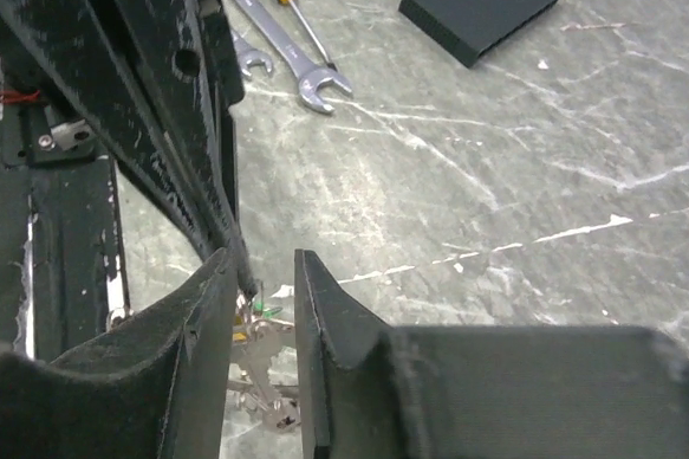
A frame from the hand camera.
The open-ended steel wrench at (312,75) lies to the gripper's right.
Counting only the direction the gripper points, the open-ended steel wrench at (312,75) is ahead of the jaw tips by twelve inches.
